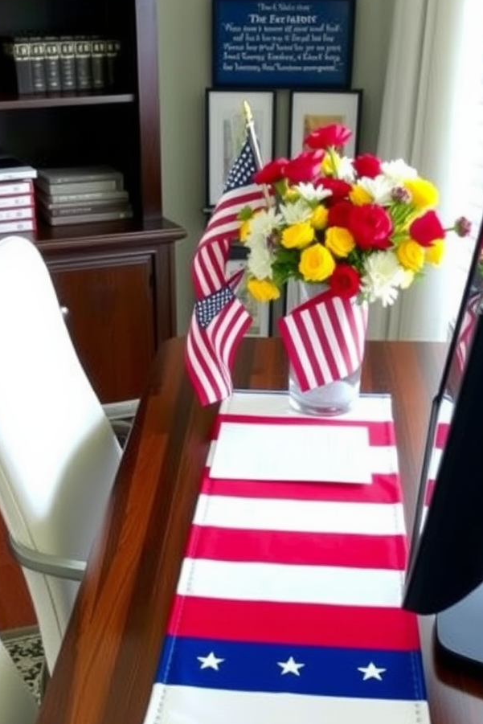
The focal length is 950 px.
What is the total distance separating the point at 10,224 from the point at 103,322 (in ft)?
1.18

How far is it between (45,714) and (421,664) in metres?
0.39

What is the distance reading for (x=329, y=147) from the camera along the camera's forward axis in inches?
58.3

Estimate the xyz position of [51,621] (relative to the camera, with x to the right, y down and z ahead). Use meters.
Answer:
(-0.28, 0.38, 1.36)

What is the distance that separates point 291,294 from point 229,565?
179 cm

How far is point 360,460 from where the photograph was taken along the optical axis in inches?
54.4

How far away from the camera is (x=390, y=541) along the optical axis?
119cm

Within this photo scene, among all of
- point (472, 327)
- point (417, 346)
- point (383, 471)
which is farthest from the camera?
point (417, 346)

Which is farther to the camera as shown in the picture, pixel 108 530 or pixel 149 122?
pixel 149 122

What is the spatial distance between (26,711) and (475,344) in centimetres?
68

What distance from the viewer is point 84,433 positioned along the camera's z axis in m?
1.55

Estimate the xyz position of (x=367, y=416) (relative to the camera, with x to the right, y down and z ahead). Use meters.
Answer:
(0.20, 0.09, 1.53)

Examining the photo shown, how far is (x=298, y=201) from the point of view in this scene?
4.55 ft

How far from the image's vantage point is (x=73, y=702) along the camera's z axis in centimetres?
94

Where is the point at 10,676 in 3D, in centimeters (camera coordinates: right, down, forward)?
(-26, 36, 105)

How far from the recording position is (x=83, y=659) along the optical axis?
100 cm

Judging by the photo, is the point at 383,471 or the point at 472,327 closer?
the point at 472,327

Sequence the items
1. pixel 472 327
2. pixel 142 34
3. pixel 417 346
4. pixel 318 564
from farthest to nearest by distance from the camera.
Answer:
1. pixel 142 34
2. pixel 417 346
3. pixel 318 564
4. pixel 472 327

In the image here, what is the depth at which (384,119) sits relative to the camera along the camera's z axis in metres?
2.78

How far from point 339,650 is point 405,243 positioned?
0.62m

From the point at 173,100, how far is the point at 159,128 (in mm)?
416

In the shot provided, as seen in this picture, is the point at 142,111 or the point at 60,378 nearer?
the point at 60,378

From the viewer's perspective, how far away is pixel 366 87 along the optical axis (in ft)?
10.1
